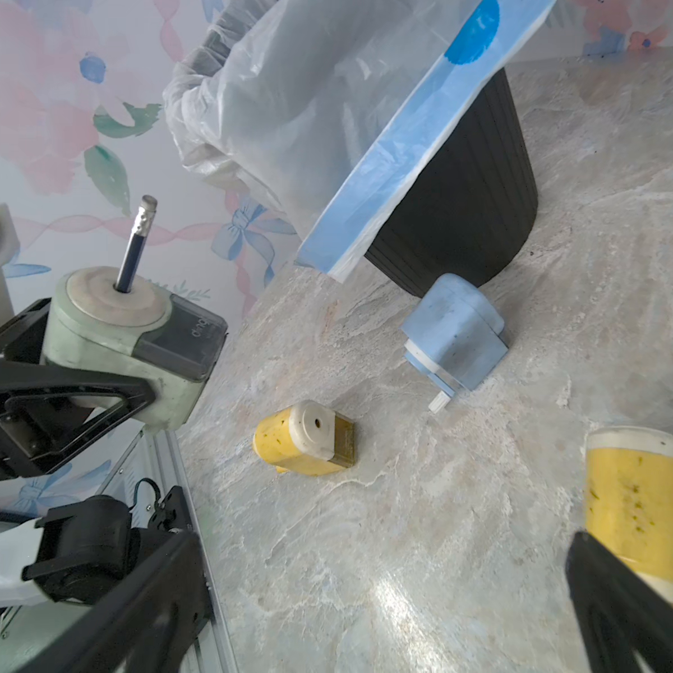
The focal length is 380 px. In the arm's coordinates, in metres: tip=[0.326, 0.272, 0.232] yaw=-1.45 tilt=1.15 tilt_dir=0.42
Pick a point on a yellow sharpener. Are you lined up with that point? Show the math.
Yellow sharpener: pixel (303, 440)
Where the gripper would land if lowered straight down: (574, 591)
Offset right in the image ≈ -0.188 m
Offset up in the image ≈ 0.105 m
Image right, in the arm's axes = (cos(yaw), sin(yaw)) = (cos(-1.45), sin(-1.45)) = (0.121, -0.993)
Image up, in the arm's axes = (-sin(yaw), cos(yaw)) = (0.993, 0.121)
Move = offset right * image right + offset up * image up = -0.188 * (0.121, -0.993) + 0.105 * (0.993, 0.121) = (0.082, 0.199) m
Target = tip + move = (0.326, 0.272) + (0.082, 0.199) = (0.408, 0.471) m
Length of the move = sqrt(0.082^2 + 0.199^2) = 0.215 m
Lined up (within 0.02 m)? 0.215 >= 0.02, so no
